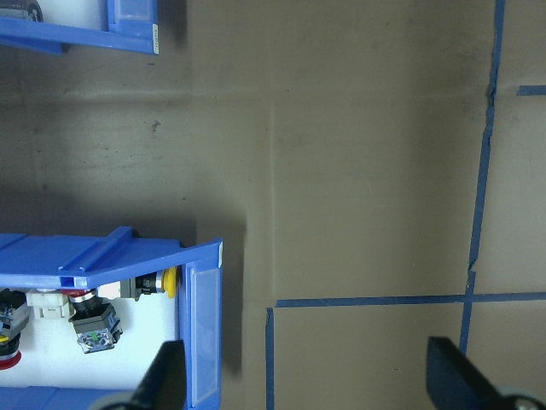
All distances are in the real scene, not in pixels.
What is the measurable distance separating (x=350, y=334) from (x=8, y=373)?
413mm

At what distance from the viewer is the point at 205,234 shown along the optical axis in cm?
44.5

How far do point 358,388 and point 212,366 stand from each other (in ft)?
0.680

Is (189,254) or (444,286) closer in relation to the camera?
(189,254)

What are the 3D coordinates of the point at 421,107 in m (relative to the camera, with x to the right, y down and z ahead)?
(0.153, -0.103, 0.416)

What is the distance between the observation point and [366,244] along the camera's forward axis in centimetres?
45.2

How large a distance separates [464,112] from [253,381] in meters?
0.398

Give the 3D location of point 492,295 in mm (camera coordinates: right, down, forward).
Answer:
(259, 110, 471)

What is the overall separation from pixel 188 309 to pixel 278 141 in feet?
0.634

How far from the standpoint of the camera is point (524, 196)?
443 mm

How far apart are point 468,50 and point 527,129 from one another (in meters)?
0.108

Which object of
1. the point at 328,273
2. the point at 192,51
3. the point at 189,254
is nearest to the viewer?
the point at 189,254

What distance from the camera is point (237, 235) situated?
1.463 feet

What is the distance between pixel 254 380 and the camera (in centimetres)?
49.1

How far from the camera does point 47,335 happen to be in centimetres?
44.2

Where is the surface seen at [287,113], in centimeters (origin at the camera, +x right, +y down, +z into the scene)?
(1.2, -9.6, 41.5)

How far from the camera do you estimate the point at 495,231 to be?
0.452m

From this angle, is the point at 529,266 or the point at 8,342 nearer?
the point at 8,342

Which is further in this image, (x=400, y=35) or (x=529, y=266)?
(x=529, y=266)

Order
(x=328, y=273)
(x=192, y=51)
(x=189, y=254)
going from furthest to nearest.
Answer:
(x=328, y=273), (x=192, y=51), (x=189, y=254)

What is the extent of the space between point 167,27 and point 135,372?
0.390 metres

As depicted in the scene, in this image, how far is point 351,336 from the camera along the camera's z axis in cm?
48.0

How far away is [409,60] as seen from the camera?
40.5cm
